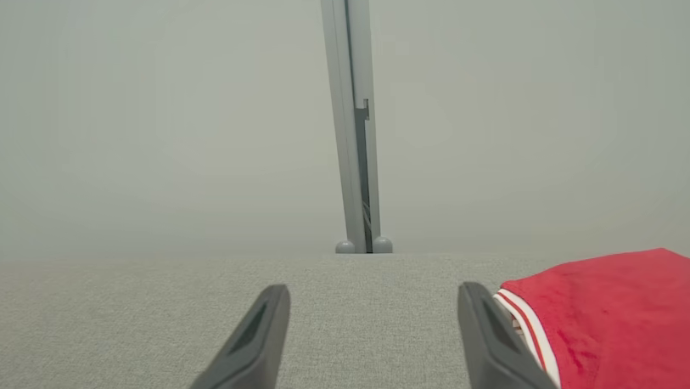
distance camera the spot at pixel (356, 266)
18.7 inches

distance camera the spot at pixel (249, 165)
31.3 inches

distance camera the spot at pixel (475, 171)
29.2 inches

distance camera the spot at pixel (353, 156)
30.3 inches

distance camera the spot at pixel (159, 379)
12.6 inches

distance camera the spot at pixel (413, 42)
27.4 inches

